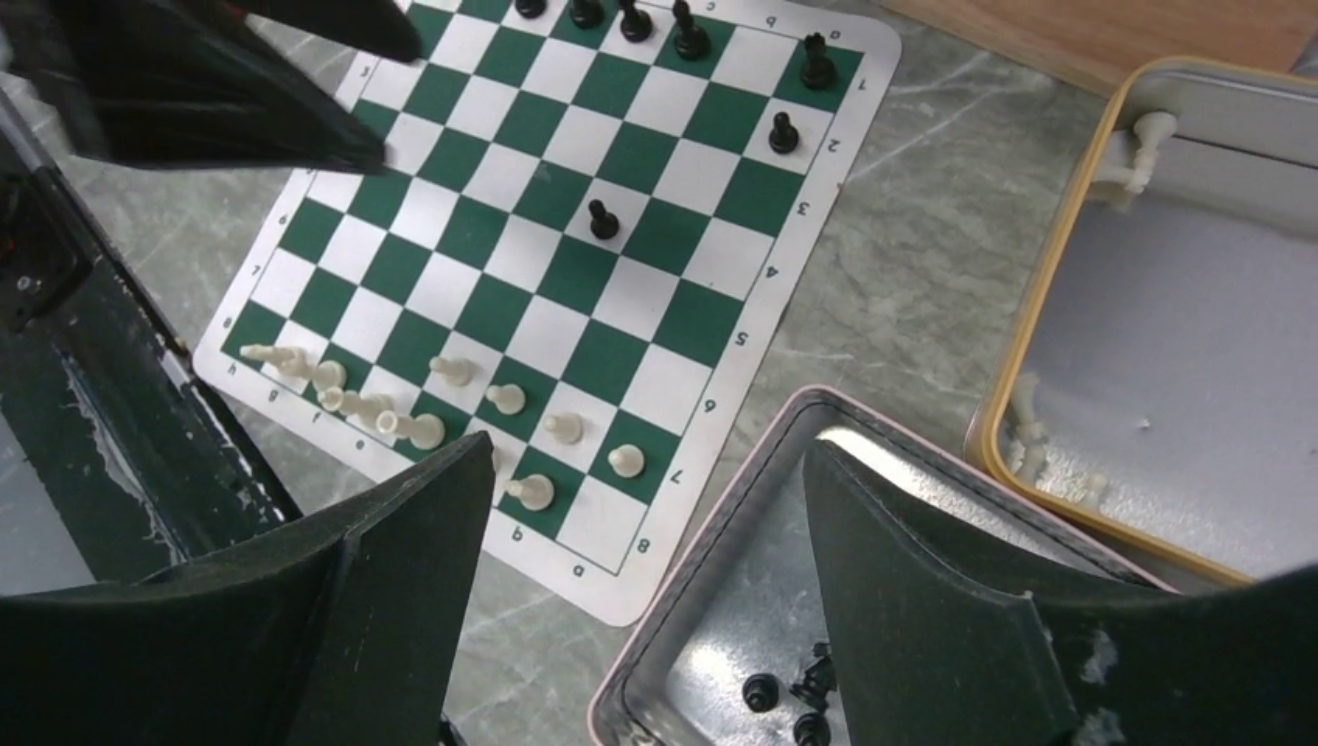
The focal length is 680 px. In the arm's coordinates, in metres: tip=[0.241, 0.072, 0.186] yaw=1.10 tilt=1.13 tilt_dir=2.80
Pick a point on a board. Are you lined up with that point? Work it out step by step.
Board: at (418, 263)
Where the gripper would land if lowered straight down: (757, 498)
Gap right in the picture: about -0.195 m
Gap up in the picture: about 0.139 m
Picture right, in the arm's axes = (cos(yaw), sin(yaw)) = (cos(1.10), sin(1.10)) = (0.454, 0.891)
Picture up, in the arm's axes = (-sin(yaw), cos(yaw)) = (-0.891, 0.454)
Move = gap right * picture right + gap up * picture up = -0.195 * (0.454, 0.891) + 0.139 * (-0.891, 0.454) = (-0.212, -0.111) m
New position = tip + move = (0.241, 0.072) + (-0.212, -0.111) = (0.029, -0.039) m
Distance to move = sqrt((-0.212)^2 + (-0.111)^2) = 0.239 m
Lined up (within 0.02 m)? 0.239 >= 0.02, so no
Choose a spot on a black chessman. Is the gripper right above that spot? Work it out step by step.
Black chessman: at (693, 39)
Where the gripper would land if lowered straight down: (757, 498)
Gap right in the picture: about -0.026 m
Gap up in the picture: about 0.248 m
Picture right, in the arm's axes = (cos(yaw), sin(yaw)) = (cos(1.10), sin(1.10)) = (0.454, 0.891)
Picture up, in the arm's axes = (-sin(yaw), cos(yaw)) = (-0.891, 0.454)
Move = gap right * picture right + gap up * picture up = -0.026 * (0.454, 0.891) + 0.248 * (-0.891, 0.454) = (-0.233, 0.089) m
New position = tip + move = (0.241, 0.072) + (-0.233, 0.089) = (0.008, 0.161) m
Distance to move = sqrt((-0.233)^2 + 0.089^2) = 0.249 m
Lined up (within 0.02 m)? 0.249 >= 0.02, so no
